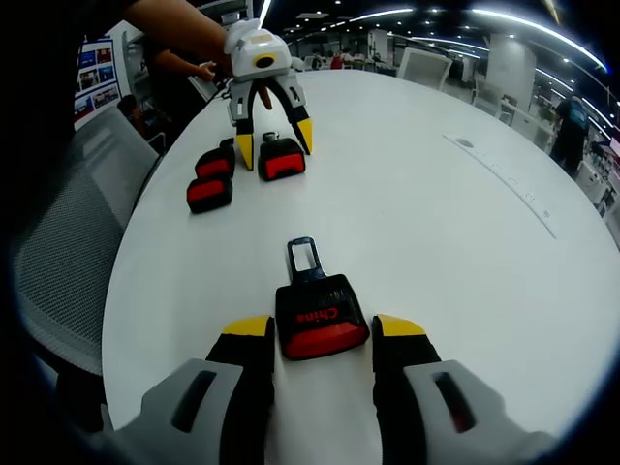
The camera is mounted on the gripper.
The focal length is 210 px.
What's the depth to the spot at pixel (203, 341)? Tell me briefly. The estimated depth of the spot at pixel (203, 341) from the camera is 11.9 cm.
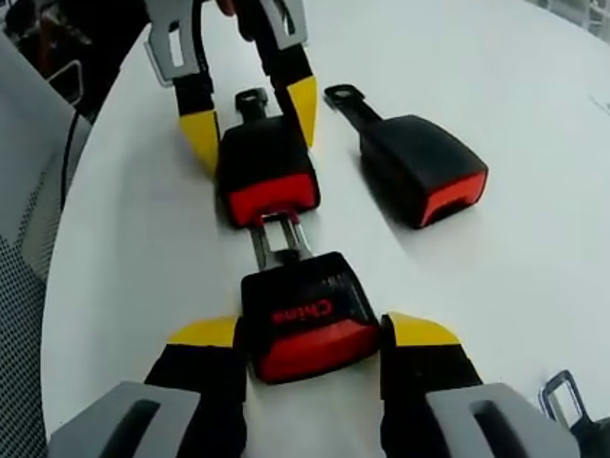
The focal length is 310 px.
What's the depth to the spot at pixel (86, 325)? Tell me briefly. The estimated depth of the spot at pixel (86, 325) from the camera is 13.3 cm.
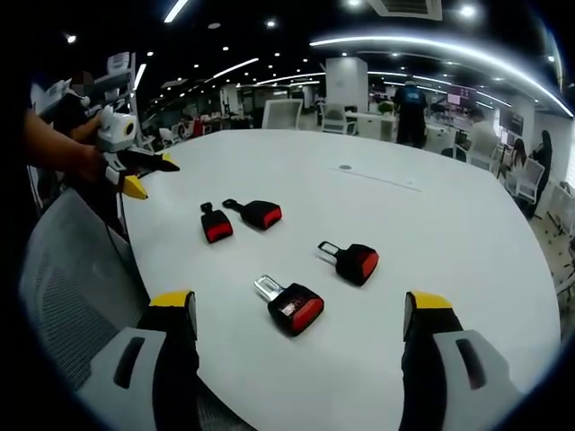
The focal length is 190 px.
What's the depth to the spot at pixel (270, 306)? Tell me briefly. The estimated depth of the spot at pixel (270, 306) from the camera is 19.1 cm.
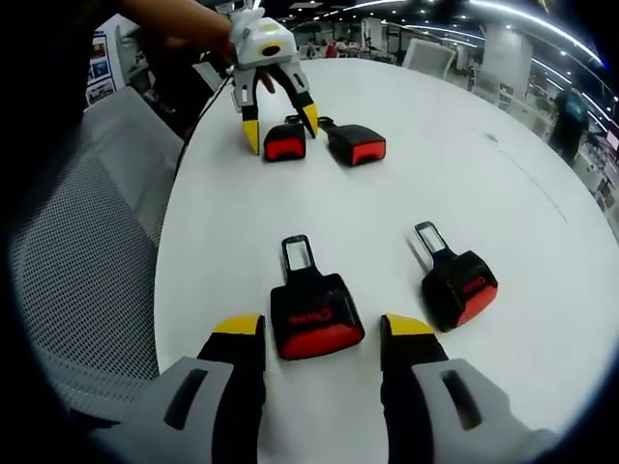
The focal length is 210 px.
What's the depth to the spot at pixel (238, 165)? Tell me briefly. The estimated depth of the spot at pixel (238, 165) from the camera is 26.1 cm.
